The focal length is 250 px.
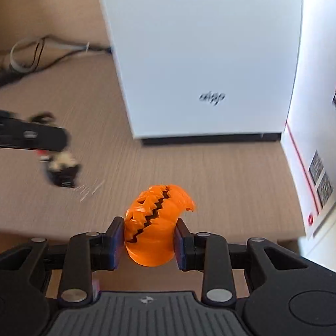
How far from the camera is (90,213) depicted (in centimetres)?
28.7

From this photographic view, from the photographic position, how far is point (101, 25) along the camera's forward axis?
575mm

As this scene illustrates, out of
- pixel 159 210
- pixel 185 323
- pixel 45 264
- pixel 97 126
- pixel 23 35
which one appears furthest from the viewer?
pixel 23 35

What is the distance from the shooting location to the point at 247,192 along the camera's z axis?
28.6cm

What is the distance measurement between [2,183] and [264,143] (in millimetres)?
419

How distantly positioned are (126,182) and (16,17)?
2.065 feet

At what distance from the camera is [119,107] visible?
1.438ft

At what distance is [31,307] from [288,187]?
0.30 metres

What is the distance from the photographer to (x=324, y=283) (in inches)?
2.21

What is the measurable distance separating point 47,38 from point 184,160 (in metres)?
0.58

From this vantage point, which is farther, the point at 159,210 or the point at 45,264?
the point at 159,210

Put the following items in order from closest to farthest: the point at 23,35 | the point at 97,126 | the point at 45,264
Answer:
the point at 45,264 → the point at 97,126 → the point at 23,35

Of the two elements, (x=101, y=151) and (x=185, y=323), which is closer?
(x=185, y=323)

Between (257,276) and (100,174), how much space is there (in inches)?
11.31

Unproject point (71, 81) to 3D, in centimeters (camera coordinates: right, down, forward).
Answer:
(-23.8, -21.8, 55.3)

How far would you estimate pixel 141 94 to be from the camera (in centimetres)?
29.1

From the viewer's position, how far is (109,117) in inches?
16.62

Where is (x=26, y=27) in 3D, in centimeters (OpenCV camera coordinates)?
(-40.4, -41.5, 54.2)

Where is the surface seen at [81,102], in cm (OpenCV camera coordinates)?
(-17.7, -13.6, 47.0)

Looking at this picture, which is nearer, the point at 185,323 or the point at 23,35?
the point at 185,323

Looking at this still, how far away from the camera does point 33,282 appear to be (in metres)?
0.06

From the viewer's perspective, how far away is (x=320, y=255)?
0.21 meters

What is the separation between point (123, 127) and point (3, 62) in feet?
1.84
